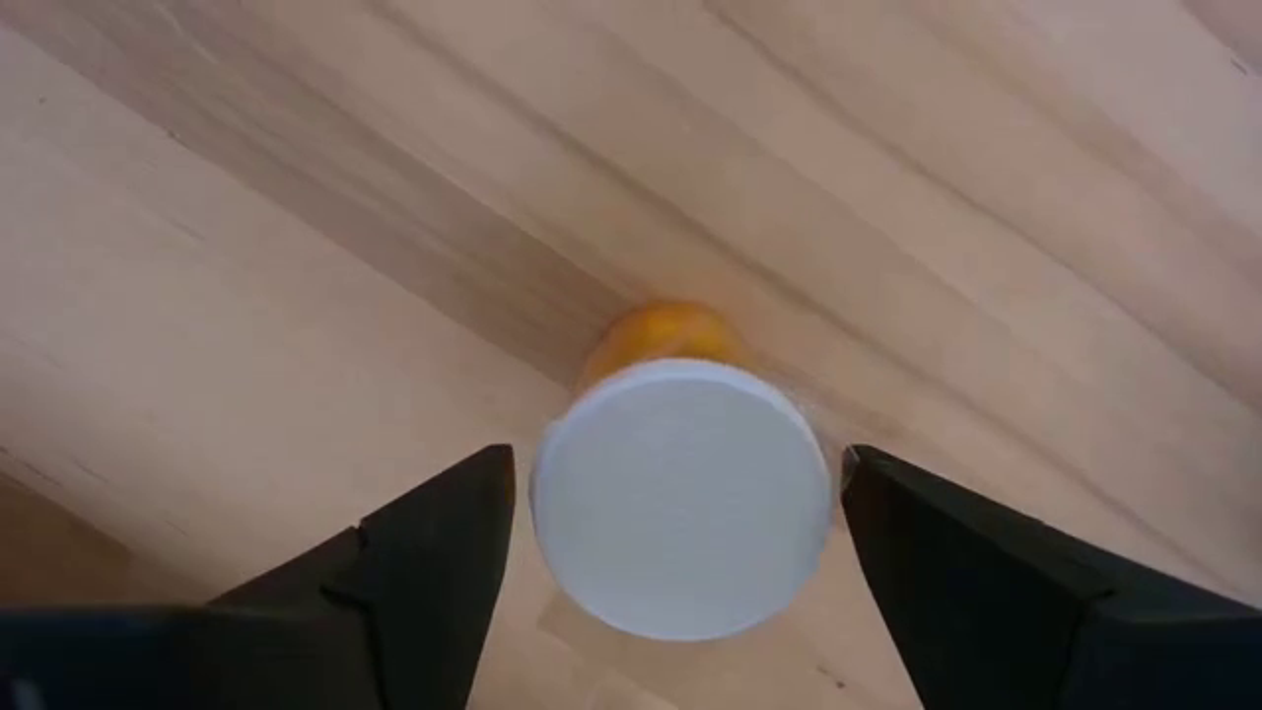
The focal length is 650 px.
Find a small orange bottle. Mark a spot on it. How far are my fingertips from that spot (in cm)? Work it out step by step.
Where the fingertips would meet: at (689, 468), depth ≈ 10.9 cm
Small orange bottle: at (675, 480), depth ≈ 9.6 cm
Forward = object depth - fingertip depth = 9.6 - 10.9 = -1.3 cm
Right of the fingertips ≈ -0.3 cm
Down from the fingertips ≈ 0.0 cm
Distance = √(forward² + right² + down²) = √((-1.3)² + (-0.3)² + 0.0²) = 1.3 cm
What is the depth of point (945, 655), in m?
0.080
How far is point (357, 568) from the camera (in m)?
0.065
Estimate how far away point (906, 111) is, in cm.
14.3
